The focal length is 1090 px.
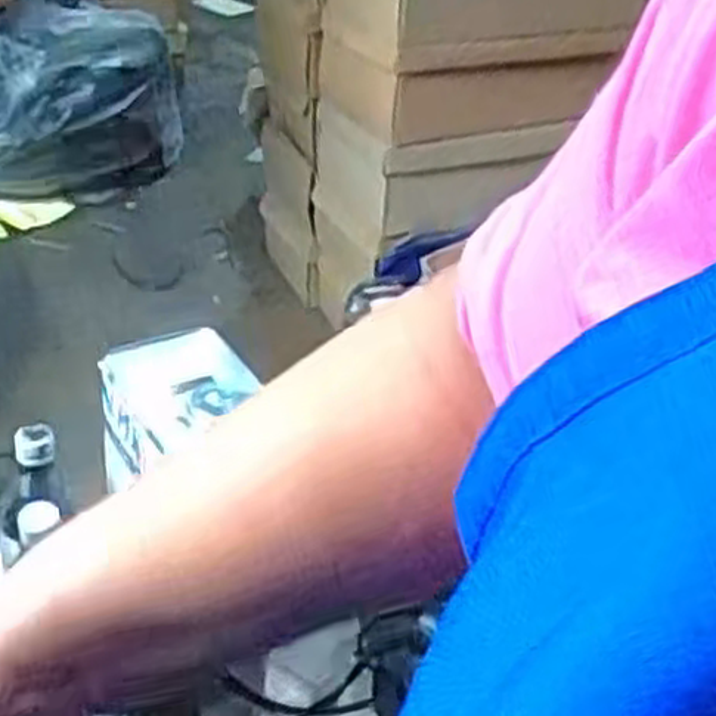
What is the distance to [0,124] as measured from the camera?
1.530 meters

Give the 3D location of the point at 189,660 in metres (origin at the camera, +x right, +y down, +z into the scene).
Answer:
(-0.057, 0.101, 0.372)

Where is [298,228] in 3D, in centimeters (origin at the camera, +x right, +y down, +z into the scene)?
(-7.5, -16.5, 137.0)

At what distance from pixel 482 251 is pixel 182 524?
0.446 ft

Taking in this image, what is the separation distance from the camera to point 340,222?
51.47 inches

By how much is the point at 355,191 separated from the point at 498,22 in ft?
0.823

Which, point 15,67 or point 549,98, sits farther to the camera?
point 15,67

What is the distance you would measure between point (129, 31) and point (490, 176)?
2.311ft

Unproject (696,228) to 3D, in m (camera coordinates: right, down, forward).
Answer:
(0.068, -0.026, 0.219)

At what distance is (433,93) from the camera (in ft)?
3.670

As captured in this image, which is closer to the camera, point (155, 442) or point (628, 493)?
point (628, 493)

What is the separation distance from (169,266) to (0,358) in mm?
286

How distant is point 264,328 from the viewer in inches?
55.39

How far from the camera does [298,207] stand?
1.347 m

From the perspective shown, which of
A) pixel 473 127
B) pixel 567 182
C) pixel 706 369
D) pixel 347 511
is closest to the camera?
pixel 706 369

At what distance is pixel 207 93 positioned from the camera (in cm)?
196.6

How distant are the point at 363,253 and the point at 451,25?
0.313 metres

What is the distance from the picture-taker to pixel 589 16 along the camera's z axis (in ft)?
3.850

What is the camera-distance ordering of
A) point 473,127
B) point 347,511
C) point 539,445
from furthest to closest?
point 473,127
point 347,511
point 539,445

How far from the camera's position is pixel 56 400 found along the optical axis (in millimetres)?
1304

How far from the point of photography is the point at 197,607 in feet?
1.199

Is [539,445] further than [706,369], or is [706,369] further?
[539,445]

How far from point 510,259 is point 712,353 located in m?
0.154
